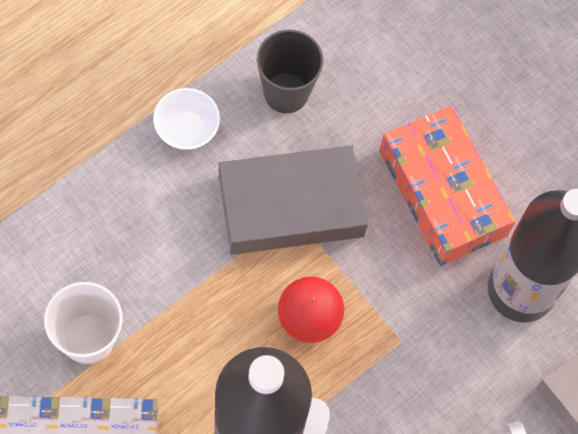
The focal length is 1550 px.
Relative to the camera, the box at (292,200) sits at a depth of 193 cm.
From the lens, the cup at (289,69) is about 203 cm away.
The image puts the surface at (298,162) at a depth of 195 cm.
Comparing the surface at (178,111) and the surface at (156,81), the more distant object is the surface at (156,81).
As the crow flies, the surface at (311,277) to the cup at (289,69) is 30 cm.
